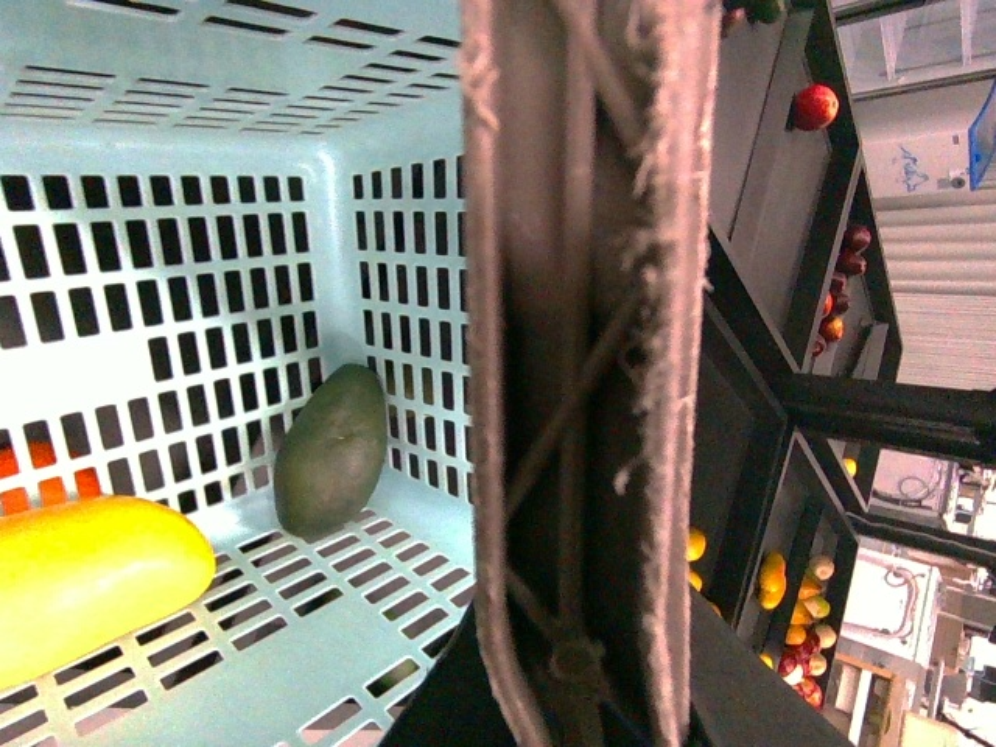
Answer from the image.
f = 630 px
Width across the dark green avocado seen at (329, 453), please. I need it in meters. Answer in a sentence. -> Measured across, the dark green avocado seen at (329, 453) comes to 0.054 meters.
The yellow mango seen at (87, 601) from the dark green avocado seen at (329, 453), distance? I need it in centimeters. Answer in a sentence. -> The real-world distance between the yellow mango seen at (87, 601) and the dark green avocado seen at (329, 453) is approximately 12.0 centimeters.
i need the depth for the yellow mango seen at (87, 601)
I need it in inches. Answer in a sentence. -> The estimated depth of the yellow mango seen at (87, 601) from the camera is 9.2 inches.
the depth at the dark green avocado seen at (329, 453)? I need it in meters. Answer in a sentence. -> The z-distance from the camera to the dark green avocado seen at (329, 453) is 0.320 meters.
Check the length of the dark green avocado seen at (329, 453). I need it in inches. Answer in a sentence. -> The longest measurement of the dark green avocado seen at (329, 453) is around 3.8 inches.
